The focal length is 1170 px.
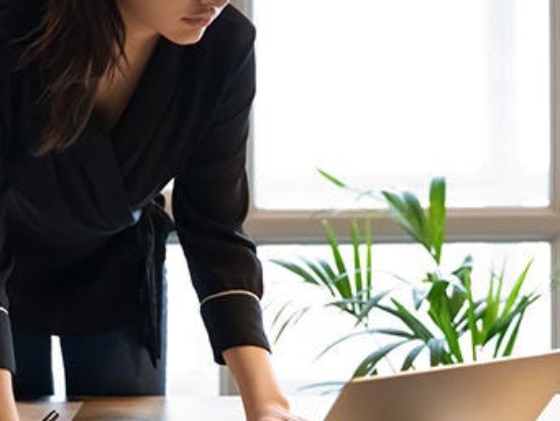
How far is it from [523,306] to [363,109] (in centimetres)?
83

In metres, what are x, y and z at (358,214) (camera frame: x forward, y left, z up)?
(3.42, -0.23, -0.01)

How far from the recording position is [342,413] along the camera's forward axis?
1.01m

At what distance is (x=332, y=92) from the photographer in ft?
11.6

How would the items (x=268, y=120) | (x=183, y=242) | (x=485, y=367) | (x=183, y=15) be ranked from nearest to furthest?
(x=485, y=367) < (x=183, y=15) < (x=183, y=242) < (x=268, y=120)

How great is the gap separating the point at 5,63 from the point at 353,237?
1934 millimetres

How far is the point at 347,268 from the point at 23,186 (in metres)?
1.85

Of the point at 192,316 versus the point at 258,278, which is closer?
the point at 258,278

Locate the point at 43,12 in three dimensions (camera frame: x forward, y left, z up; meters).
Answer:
(1.42, 0.29, 0.24)

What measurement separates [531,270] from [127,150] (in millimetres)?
2199

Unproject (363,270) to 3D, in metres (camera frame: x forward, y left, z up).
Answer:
(3.42, -0.24, -0.17)

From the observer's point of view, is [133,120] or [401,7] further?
[401,7]

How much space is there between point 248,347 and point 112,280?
1.11 ft

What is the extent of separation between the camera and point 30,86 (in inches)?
55.7

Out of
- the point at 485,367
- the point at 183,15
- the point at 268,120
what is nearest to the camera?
the point at 485,367

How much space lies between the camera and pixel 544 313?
362cm

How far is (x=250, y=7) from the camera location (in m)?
3.43

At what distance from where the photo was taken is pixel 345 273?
3119 mm

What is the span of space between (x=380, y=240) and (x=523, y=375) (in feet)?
7.57

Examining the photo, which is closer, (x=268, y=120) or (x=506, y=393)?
(x=506, y=393)

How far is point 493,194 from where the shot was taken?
11.7 feet

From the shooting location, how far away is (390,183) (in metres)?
3.55

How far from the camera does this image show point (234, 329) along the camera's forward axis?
4.98ft
